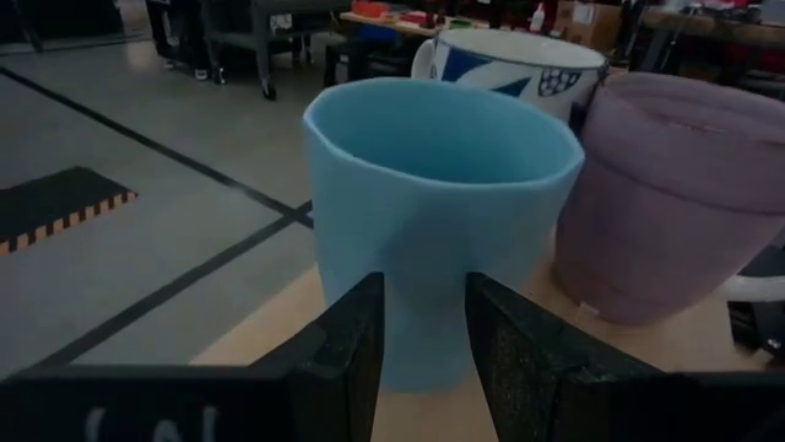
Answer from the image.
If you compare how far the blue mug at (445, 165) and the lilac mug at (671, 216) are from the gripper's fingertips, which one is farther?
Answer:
the lilac mug
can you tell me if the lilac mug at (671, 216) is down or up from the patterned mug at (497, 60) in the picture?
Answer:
down
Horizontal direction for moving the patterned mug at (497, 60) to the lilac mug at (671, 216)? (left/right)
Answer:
right
